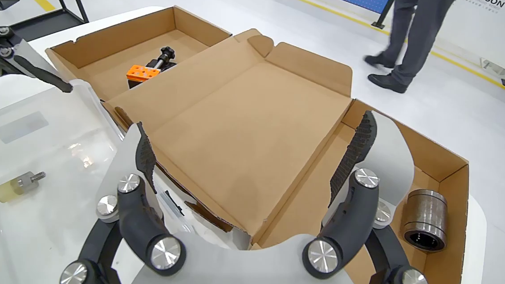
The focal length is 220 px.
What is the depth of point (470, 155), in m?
1.298
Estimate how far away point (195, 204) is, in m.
0.251
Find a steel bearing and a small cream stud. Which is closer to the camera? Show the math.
Steel bearing: at (424, 221), depth ≈ 27.1 cm
Small cream stud: at (18, 185), depth ≈ 29.9 cm
Compare the depths: 27.1 < 29.9
Closer: steel bearing
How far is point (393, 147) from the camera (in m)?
0.086
